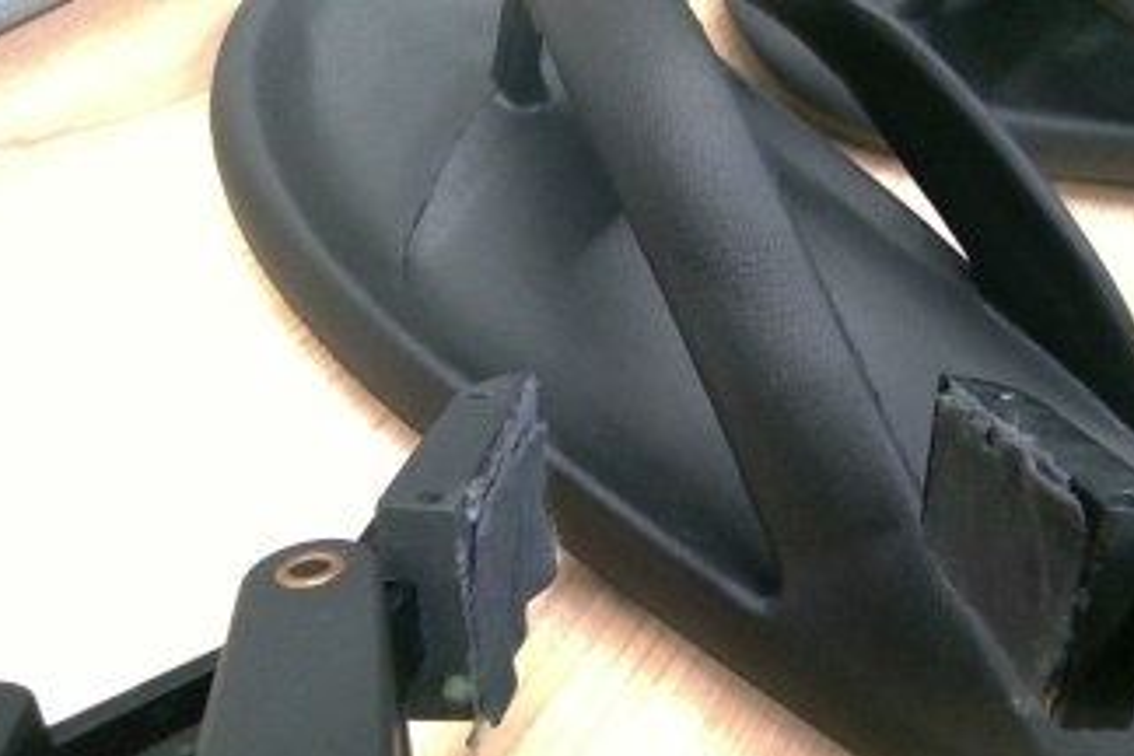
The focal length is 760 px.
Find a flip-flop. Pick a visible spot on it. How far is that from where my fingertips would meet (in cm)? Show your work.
Where the fingertips would meet: pixel (726, 470), depth ≈ 11.4 cm
Flip-flop: pixel (554, 208), depth ≈ 16.1 cm
Forward = object depth - fingertip depth = 16.1 - 11.4 = 4.7 cm
Right of the fingertips ≈ -3.2 cm
Down from the fingertips ≈ -5.2 cm
Straight-line distance = √(forward² + right² + down²) = √(4.7² + (-3.2)² + (-5.2)²) = 7.7 cm
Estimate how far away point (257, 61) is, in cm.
15.1
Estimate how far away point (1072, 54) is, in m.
0.224
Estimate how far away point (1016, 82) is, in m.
0.222
